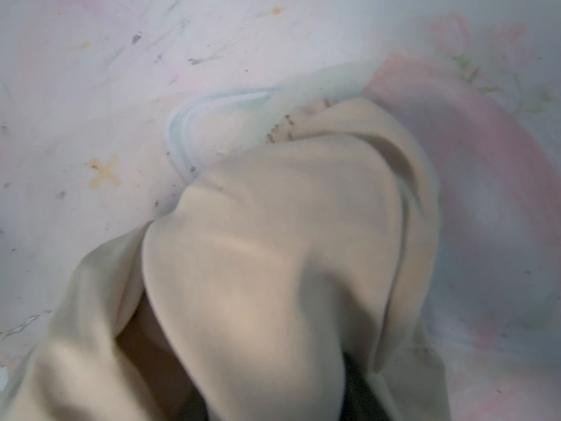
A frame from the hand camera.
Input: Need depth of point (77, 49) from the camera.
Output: Roughly 18.0 centimeters from the viewpoint.
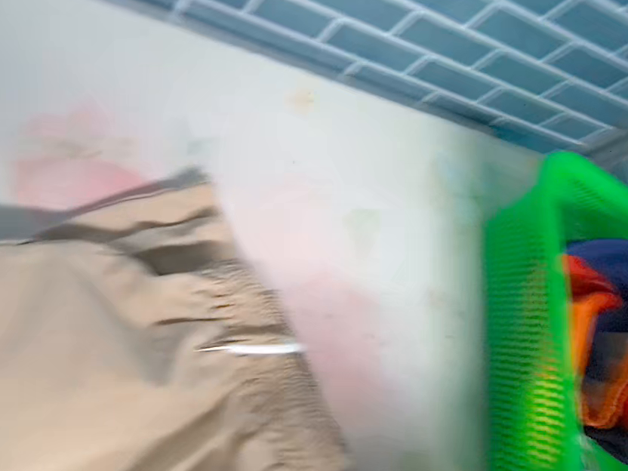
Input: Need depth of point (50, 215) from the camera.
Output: Roughly 34.0 centimeters from the viewpoint.
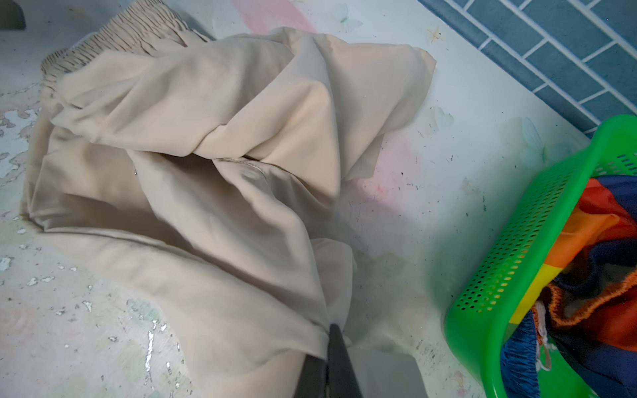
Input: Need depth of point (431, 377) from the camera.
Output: Roughly 26.3 centimeters from the viewpoint.
